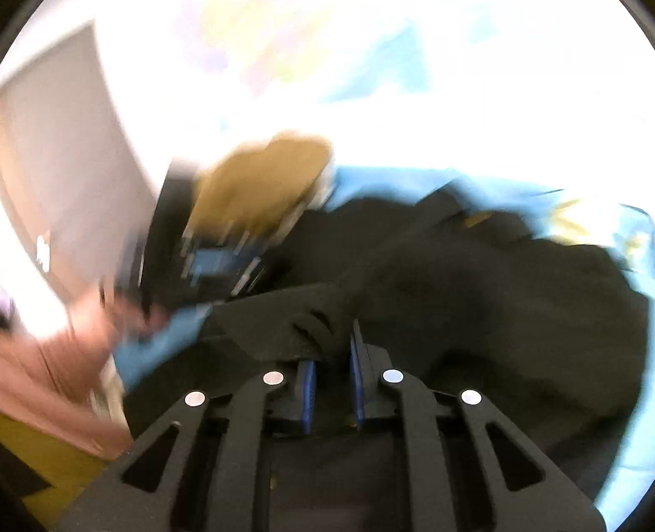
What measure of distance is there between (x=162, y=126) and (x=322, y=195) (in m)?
1.079

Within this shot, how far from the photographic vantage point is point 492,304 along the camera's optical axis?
197mm

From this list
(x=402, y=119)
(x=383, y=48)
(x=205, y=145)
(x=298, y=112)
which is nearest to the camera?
(x=383, y=48)

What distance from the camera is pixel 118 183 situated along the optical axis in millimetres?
1084

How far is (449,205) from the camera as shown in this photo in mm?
306

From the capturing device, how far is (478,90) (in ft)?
0.898

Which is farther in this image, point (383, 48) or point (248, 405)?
point (383, 48)

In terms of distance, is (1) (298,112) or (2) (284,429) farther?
(1) (298,112)

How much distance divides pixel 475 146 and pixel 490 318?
30.7cm

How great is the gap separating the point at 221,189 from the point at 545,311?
1.518 ft

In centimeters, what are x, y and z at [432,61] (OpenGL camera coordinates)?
(16.1, 31.3, -28.1)

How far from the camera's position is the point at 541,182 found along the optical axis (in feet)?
0.975

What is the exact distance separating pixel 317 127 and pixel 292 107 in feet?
0.276

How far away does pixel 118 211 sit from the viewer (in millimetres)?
1129

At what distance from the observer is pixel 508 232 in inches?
9.64

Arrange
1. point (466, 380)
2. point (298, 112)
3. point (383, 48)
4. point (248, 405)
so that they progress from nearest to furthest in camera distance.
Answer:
point (248, 405), point (466, 380), point (383, 48), point (298, 112)

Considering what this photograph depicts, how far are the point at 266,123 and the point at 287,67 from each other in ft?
0.599

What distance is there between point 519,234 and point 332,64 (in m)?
0.425

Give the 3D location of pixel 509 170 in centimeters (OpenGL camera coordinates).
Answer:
(29.9, 15.9, -32.9)

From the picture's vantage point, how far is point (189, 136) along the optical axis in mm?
843

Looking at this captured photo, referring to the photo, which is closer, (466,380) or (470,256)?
(466,380)

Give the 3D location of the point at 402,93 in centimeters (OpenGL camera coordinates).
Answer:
(12.5, 29.1, -35.3)

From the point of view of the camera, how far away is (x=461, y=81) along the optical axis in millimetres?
279
